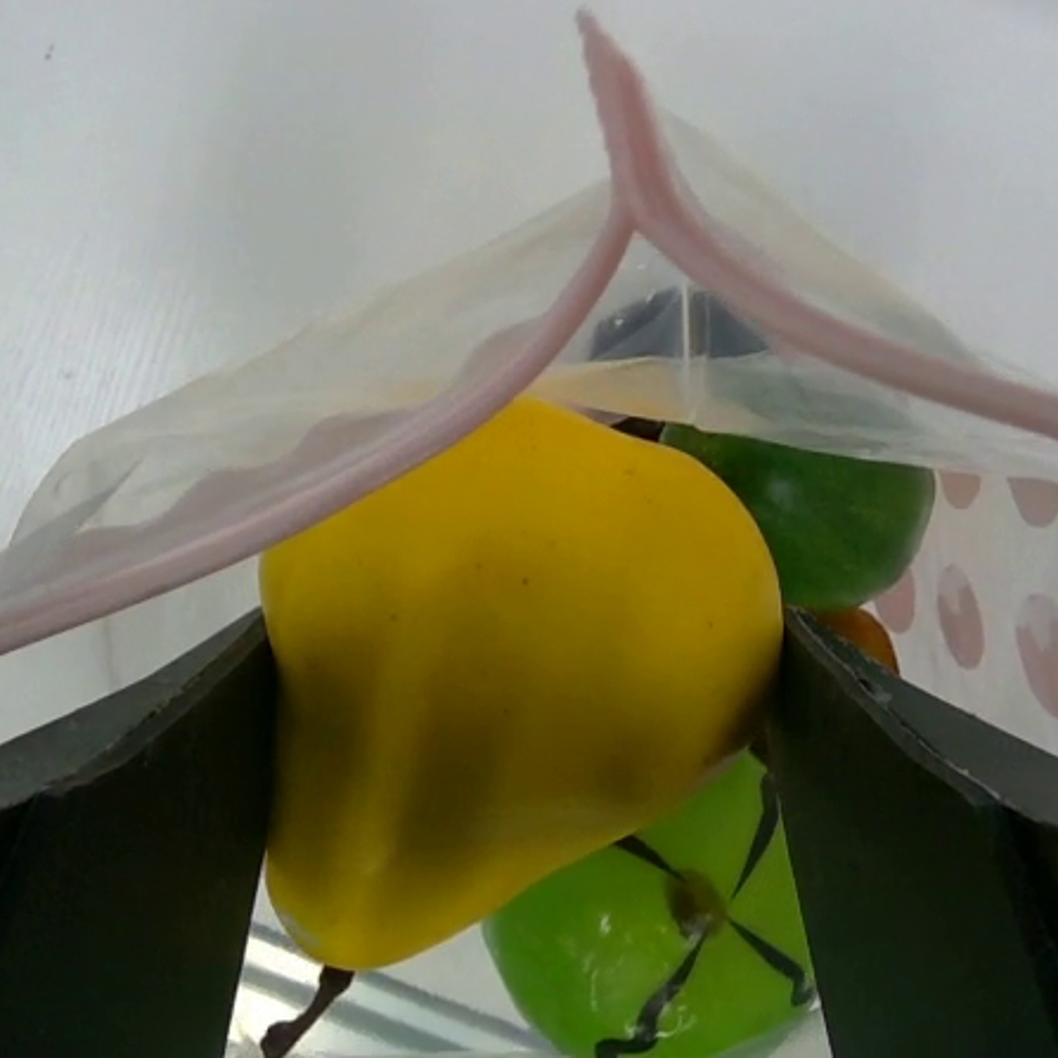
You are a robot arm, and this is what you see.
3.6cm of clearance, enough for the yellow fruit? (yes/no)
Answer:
no
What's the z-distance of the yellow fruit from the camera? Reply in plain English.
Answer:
It's 11.5cm away.
